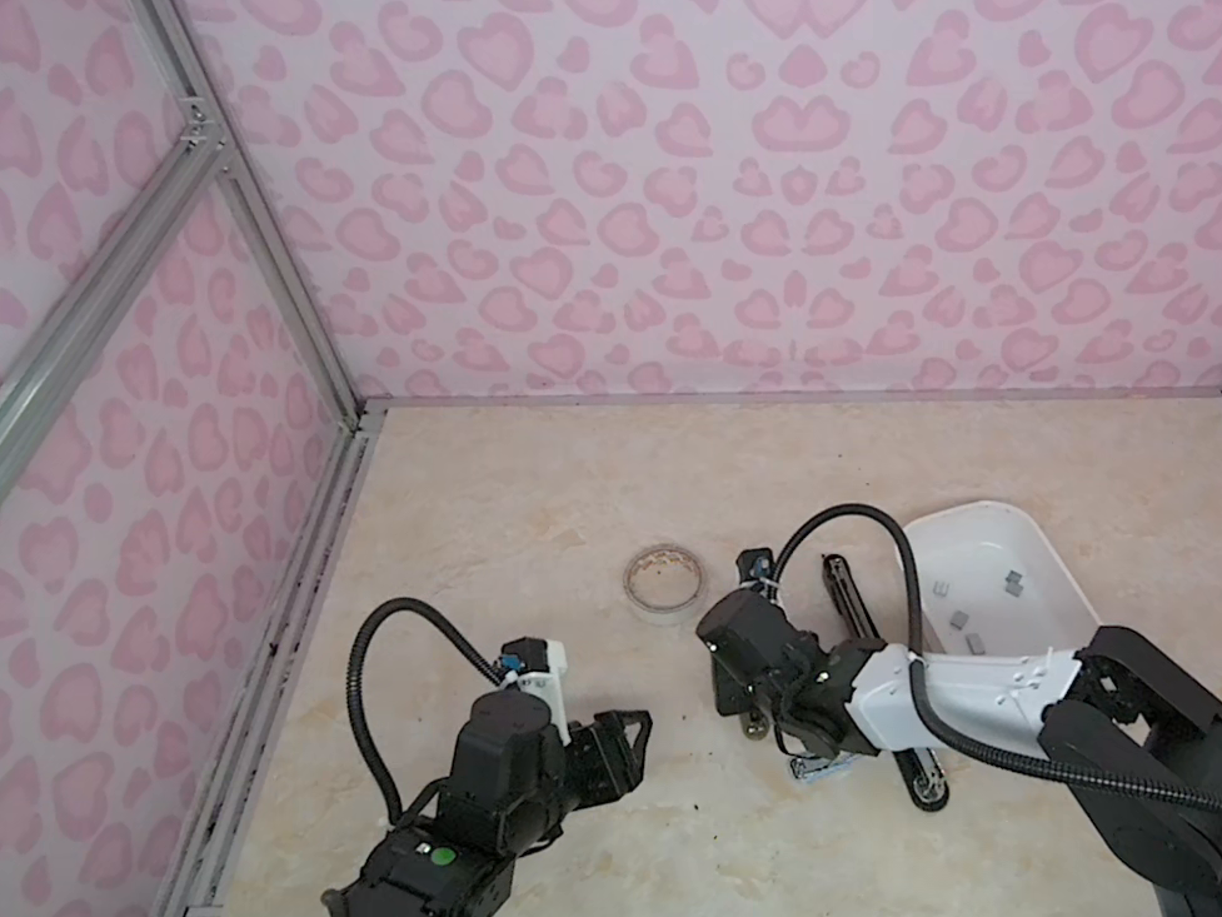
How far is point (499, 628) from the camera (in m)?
1.033
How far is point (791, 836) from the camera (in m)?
0.876
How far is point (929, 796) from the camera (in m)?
0.896
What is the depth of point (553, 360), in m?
1.221
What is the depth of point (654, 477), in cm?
114.6
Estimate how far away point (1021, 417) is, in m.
1.220
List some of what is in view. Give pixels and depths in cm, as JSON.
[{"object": "clear tape roll", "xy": [662, 577], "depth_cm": 105.6}]
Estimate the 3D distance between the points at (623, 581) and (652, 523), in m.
0.099
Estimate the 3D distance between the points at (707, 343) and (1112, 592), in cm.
57.1
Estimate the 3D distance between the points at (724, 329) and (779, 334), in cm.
7.1
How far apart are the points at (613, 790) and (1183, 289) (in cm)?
89.2
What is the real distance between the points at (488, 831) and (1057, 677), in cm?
39.2
